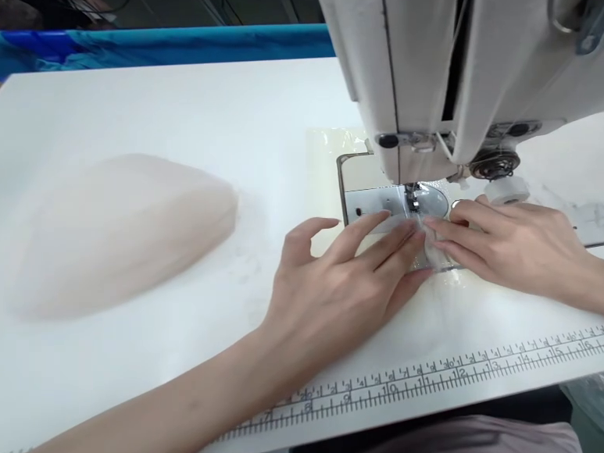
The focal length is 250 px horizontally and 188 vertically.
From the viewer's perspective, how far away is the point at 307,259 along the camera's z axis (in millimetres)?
184

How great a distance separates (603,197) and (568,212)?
1.82 inches

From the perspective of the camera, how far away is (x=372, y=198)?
0.244m

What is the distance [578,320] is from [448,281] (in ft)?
0.374

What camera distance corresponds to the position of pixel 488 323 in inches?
6.25

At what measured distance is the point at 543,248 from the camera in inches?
4.60

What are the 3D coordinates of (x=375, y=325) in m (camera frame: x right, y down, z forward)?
(0.045, 0.088, 0.167)

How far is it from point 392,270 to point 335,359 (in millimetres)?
79

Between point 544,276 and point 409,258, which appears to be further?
point 409,258

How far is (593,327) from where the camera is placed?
0.405 ft

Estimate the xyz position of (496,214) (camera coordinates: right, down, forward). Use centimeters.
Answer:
(12.5, -1.1, 13.8)

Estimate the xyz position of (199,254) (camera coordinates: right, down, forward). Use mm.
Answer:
(-75, 30, 266)

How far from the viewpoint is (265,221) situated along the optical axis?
10.99 inches

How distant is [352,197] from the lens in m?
0.254

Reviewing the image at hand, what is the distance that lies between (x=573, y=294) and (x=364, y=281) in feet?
0.482

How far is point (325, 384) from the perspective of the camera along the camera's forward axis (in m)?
0.194

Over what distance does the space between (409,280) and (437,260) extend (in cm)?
3.7

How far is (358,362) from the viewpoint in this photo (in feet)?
0.624

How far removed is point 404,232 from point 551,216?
0.118 metres
